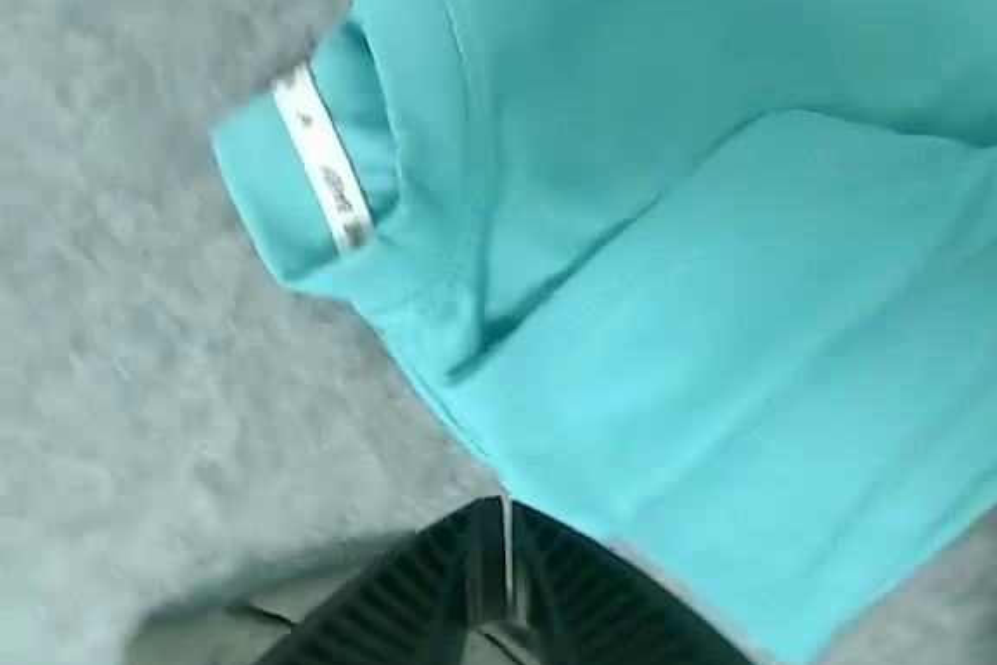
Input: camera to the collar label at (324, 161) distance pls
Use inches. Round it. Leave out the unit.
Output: 8
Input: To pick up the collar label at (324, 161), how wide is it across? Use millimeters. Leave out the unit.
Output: 12
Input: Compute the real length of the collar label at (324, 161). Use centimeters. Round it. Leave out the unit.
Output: 5
